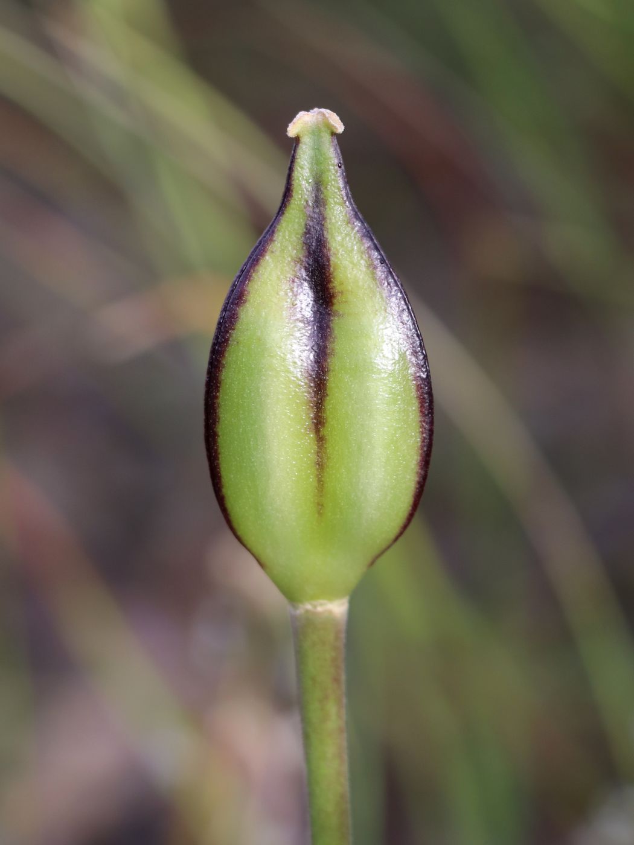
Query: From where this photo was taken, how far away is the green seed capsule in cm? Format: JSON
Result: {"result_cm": 8.2}
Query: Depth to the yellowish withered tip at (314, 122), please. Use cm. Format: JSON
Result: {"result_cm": 8.0}
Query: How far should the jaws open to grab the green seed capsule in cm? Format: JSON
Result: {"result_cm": 1.1}
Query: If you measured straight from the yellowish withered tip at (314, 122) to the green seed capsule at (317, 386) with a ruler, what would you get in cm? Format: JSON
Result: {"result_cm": 1.4}
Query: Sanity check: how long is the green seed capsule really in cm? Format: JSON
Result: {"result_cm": 2.6}
